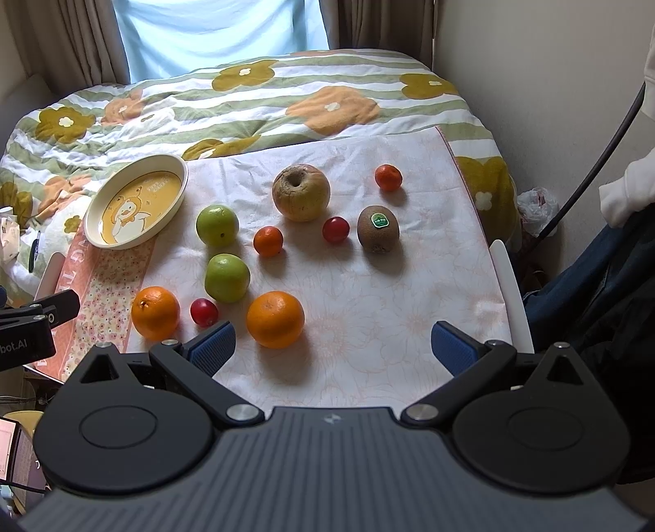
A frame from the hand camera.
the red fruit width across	1.3 inches.
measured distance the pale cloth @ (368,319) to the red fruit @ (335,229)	4.5 inches.
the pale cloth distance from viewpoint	12.6 inches.
